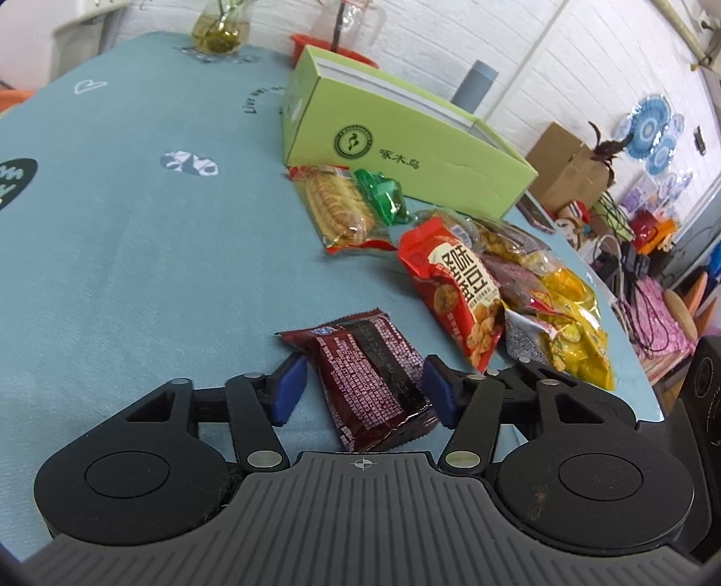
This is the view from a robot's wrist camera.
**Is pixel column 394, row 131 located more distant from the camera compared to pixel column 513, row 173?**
no

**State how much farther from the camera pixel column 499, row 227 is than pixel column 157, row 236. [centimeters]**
14.2 cm farther.

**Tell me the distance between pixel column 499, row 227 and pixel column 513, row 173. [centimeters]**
About 8.6 cm apart.

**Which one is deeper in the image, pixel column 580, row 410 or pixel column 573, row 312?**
pixel column 573, row 312

